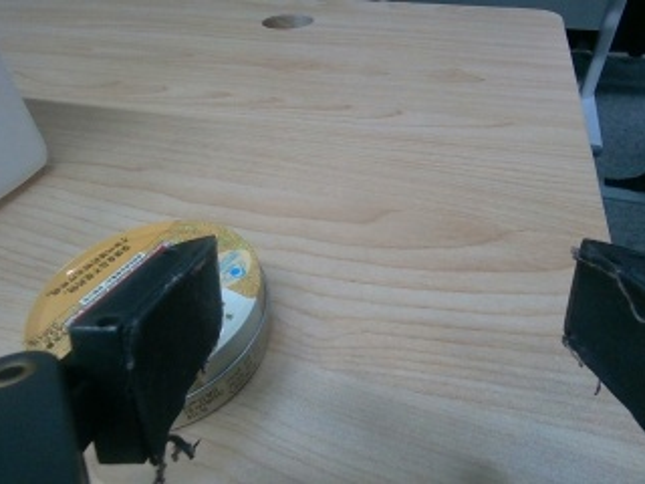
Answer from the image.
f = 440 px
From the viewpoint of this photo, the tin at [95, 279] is 144 millimetres away.
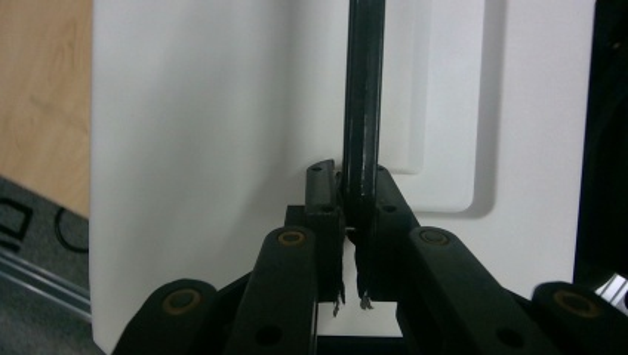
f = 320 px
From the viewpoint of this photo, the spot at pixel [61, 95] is 285 millimetres away.
